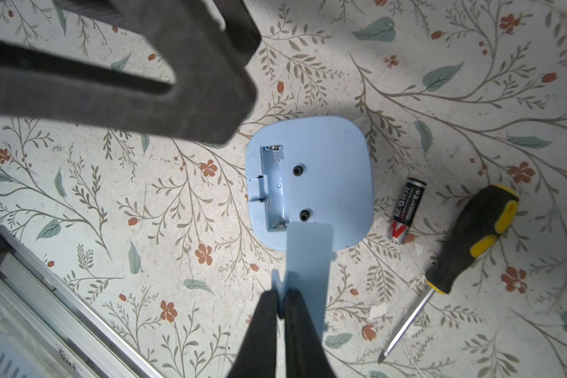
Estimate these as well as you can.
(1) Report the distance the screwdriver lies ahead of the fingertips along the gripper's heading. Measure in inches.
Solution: Measured along the approach axis, the fingertips are short of the screwdriver by 2.8 inches.
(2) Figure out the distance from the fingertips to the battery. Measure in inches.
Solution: The gap from the gripper tips to the battery is around 4.9 inches.
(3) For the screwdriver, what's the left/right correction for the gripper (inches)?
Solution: The left-right offset of the screwdriver with respect to the end effector is 5.5 inches right.
